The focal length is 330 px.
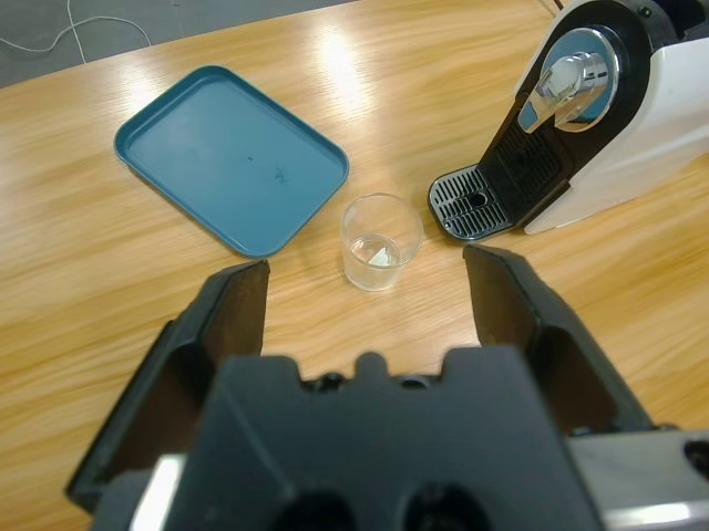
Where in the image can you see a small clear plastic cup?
[382, 239]

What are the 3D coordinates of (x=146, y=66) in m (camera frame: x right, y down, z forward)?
(-0.274, -0.280, 0.411)

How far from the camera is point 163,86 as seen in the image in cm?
40.5

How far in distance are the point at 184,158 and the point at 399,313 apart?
30.2 centimetres

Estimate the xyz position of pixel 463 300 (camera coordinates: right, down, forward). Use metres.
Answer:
(0.109, 0.015, 0.354)

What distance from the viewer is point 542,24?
486 millimetres

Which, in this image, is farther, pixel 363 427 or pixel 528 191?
pixel 528 191

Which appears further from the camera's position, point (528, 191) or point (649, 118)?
point (528, 191)

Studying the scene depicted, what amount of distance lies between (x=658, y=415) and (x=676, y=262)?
18.3 centimetres

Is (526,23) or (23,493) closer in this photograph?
(23,493)

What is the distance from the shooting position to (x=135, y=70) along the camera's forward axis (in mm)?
409

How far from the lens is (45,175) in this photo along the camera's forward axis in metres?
0.361

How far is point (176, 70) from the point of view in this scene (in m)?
0.414

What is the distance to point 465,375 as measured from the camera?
2.19 inches

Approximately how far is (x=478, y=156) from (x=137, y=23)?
1786 millimetres

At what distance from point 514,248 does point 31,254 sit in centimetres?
52.0

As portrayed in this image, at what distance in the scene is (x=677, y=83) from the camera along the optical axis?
193mm

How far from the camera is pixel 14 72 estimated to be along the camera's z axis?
129.4cm
